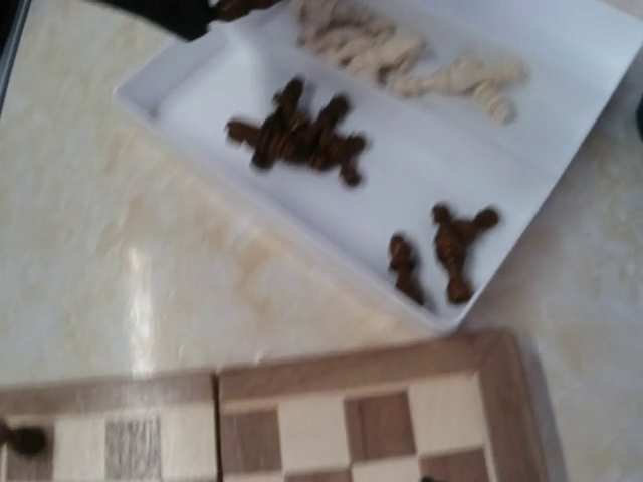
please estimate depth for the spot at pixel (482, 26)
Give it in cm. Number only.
36.0
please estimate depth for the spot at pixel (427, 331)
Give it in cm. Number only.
24.8
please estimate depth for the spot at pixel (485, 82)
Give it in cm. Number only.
31.3
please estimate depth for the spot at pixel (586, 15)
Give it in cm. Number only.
32.8
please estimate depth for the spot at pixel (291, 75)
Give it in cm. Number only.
35.2
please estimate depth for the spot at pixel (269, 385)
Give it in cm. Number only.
23.5
